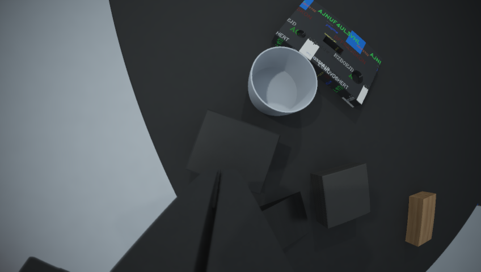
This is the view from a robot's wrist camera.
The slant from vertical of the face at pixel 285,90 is 90°.
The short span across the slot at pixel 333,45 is 0.9 centimetres.
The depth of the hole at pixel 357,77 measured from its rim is 0.9 centimetres.
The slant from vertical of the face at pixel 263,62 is 6°.
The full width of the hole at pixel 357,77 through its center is 1.6 centimetres.
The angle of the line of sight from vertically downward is 7°.
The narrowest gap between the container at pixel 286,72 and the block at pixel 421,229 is 20.1 centimetres.
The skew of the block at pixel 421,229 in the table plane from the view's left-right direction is 85°.
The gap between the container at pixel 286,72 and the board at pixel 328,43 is 1.7 centimetres.
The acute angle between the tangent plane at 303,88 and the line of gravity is 7°.
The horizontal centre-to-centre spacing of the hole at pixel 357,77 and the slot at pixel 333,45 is 4.2 centimetres.
